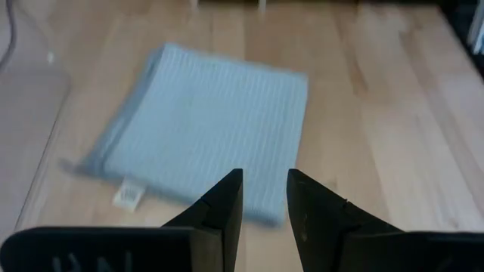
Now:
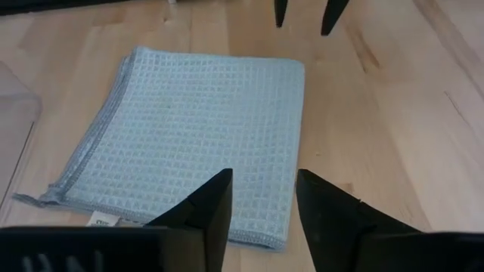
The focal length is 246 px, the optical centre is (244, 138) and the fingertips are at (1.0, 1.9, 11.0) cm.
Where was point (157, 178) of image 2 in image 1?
[180, 161]
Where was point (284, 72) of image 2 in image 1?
[291, 85]
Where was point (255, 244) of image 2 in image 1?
[257, 220]
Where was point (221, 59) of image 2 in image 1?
[239, 65]
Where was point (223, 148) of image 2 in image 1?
[236, 144]
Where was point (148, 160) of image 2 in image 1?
[173, 145]
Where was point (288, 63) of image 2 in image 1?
[295, 78]
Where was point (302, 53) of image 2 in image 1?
[306, 68]
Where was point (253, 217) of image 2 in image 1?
[258, 200]
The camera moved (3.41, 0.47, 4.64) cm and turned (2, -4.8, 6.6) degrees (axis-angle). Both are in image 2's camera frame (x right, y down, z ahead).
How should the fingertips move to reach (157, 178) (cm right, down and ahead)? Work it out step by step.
Same point in image 1: (180, 161)
Lens distortion: small
Corrected for the turn = (180, 161) rotated by (-2, 4.8, -6.6) degrees = (205, 175)
Parallax in x = 205 - 157 = 48 px
Pixels from centre = 205 - 244 = -39 px
Depth = (focal length * move right - pixels from centre * move ahead) / parallax = (246 * 3.41 - (-39) * 4.64) / 48 = (838.86 - (-180.96)) / 48 = 1019.82 / 48 = 21.2 cm
Right of the camera = (x - centre x) * depth / focal length = (157 - 244) * 21.2 / 246 = -7.5 cm
Down from the camera = (y - centre y) * depth / focal length = (178 - 138) * 21.2 / 246 = 3.4 cm
Offset = (right, down, depth) - fingertips = (-7.5, 3.4, 21.2) - (1.0, 1.9, 11.0) = (-8.5, 1.5, 10.2) cm
If I closed now, would that point be between the fingertips? no
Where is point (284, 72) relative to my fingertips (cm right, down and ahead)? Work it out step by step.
Same point in image 1: (291, 85)
Lens distortion: small
Corrected for the turn = (291, 85) rotated by (-2, 4.8, -6.6) degrees = (306, 87)
Parallax in x = 306 - 284 = 22 px
Pixels from centre = 306 - 244 = 62 px
Depth = (focal length * move right - pixels from centre * move ahead) / parallax = (246 * 3.41 - 62 * 4.64) / 22 = (838.86 - 287.68) / 22 = 551.18 / 22 = 25.1 cm
Right of the camera = (x - centre x) * depth / focal length = (284 - 244) * 25.1 / 246 = 4.1 cm
Down from the camera = (y - centre y) * depth / focal length = (72 - 138) * 25.1 / 246 = -6.7 cm
Offset = (right, down, depth) - fingertips = (4.1, -6.7, 25.1) - (1.0, 1.9, 11.0) = (3.1, -8.6, 14.1) cm
If I closed now, would that point be between the fingertips? no
